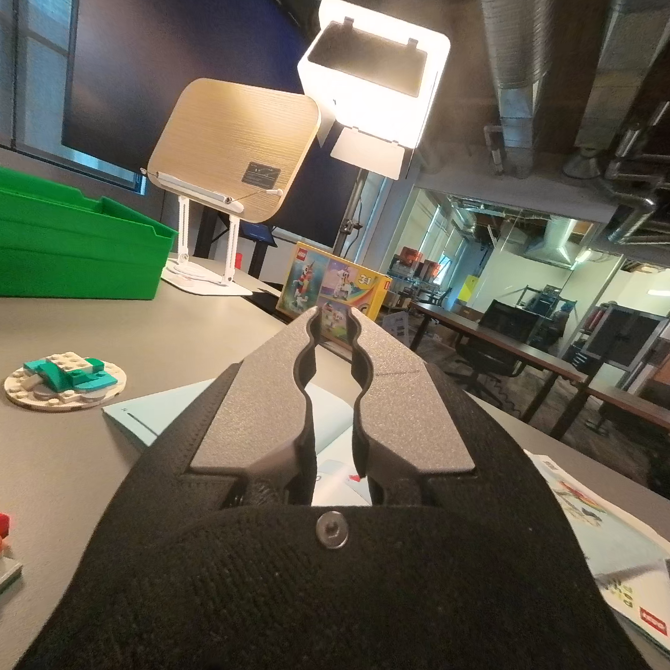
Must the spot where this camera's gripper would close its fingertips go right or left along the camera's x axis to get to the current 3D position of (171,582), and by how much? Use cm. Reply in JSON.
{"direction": "left", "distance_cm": 2.5}

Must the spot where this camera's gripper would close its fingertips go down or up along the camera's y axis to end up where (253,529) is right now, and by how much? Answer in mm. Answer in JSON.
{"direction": "down", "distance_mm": 48}

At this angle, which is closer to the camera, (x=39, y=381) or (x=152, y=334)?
(x=39, y=381)

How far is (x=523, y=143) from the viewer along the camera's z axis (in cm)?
327.2

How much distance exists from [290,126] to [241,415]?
0.565 meters

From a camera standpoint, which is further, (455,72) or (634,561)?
(455,72)

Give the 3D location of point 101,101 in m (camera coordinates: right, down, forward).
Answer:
(-0.885, -0.886, 1.065)

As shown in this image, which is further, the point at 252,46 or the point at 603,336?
the point at 603,336

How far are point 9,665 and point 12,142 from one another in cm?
302.7

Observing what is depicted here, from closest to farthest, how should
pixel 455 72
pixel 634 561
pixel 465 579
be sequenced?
pixel 465 579, pixel 634 561, pixel 455 72

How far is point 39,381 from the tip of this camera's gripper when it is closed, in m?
0.206

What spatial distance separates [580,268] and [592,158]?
2.241 metres

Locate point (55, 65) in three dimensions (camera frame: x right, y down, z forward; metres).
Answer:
(-1.861, -1.796, 1.870)

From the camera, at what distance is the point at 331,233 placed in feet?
7.757

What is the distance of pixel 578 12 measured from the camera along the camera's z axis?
220.9 cm

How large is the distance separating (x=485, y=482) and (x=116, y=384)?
25.4 centimetres

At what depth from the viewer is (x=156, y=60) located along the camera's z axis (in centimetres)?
112.3

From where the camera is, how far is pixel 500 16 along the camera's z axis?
1962mm

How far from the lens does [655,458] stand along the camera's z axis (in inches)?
123.20

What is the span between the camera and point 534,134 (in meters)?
3.154

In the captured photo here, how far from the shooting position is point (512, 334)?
2779 mm

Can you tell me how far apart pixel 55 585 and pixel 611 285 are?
21.625ft

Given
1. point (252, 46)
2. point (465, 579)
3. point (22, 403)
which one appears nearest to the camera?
point (465, 579)

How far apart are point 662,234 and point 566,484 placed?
575.0 cm

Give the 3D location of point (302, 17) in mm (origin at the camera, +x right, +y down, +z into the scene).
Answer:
(-157, -1533, 1357)

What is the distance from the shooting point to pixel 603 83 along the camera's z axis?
2262mm

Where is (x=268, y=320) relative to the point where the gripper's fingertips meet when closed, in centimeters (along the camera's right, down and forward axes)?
(-11.7, -1.1, 34.4)
